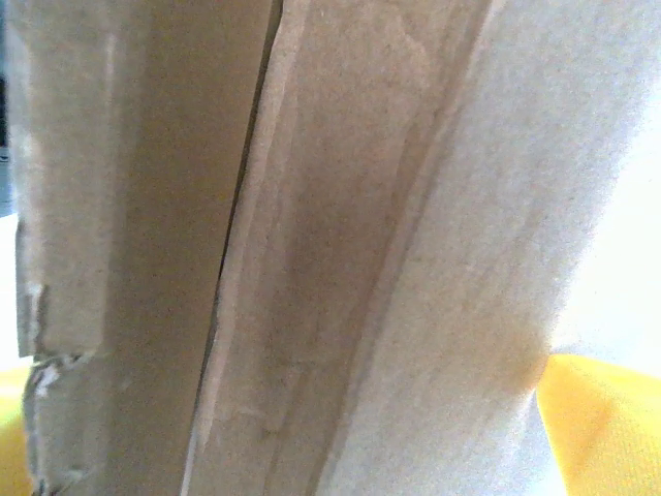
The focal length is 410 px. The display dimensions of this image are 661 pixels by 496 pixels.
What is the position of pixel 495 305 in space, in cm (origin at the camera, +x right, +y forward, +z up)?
(3.2, 7.7, -1.1)

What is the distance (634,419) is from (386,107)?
0.065m

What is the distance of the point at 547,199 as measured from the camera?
7.0 cm

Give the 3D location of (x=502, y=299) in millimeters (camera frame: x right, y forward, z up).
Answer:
(33, 77, -10)

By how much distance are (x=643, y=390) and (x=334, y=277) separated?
0.060 metres

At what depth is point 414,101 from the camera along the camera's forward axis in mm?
57

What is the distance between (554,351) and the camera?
3.65 inches

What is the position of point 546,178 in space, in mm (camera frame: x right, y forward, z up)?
(37, 68, 11)

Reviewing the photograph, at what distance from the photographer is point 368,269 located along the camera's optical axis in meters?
0.065

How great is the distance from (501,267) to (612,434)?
0.035 meters

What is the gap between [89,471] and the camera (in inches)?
2.90

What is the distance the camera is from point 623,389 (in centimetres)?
7.3

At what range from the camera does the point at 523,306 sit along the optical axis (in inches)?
3.18

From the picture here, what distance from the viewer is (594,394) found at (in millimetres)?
75

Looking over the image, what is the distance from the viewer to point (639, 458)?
2.55 inches

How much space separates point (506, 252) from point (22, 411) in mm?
86
